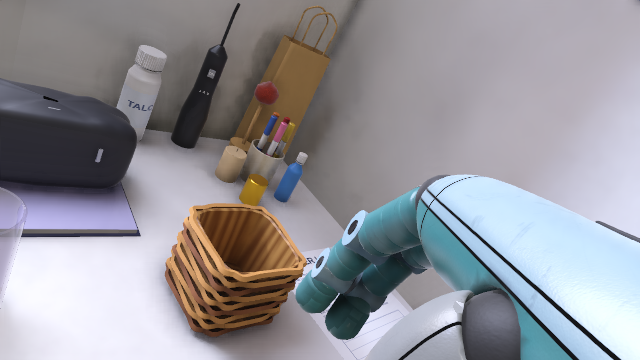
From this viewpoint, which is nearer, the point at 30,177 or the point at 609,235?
the point at 609,235

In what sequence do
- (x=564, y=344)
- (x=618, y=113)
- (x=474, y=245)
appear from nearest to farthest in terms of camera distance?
(x=564, y=344), (x=474, y=245), (x=618, y=113)

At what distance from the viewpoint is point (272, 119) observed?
0.817 metres

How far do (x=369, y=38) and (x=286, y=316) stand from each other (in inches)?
25.31

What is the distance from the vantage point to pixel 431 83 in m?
0.840

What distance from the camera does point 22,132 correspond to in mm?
510

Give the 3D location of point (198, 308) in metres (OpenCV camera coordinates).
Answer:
(-0.140, 0.148, 0.491)

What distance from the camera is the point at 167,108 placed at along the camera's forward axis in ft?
2.894

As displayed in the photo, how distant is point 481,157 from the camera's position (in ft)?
2.497

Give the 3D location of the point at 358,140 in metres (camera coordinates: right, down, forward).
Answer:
(0.087, -0.089, 0.963)

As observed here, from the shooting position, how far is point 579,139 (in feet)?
2.147

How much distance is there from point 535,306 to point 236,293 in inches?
17.11

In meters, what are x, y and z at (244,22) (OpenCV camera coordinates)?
(-0.153, -0.319, 0.861)

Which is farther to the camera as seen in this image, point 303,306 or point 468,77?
point 468,77

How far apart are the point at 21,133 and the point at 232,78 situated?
478mm

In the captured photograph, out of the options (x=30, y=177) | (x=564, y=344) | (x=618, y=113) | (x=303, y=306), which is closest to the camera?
(x=564, y=344)

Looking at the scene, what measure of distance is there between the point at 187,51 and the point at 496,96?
1.917ft

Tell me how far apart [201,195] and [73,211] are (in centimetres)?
22.1

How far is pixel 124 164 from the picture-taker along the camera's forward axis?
609mm

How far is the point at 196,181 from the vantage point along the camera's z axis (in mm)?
777

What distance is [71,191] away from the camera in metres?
0.588

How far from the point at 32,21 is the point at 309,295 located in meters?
0.698

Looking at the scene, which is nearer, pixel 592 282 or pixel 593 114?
pixel 592 282
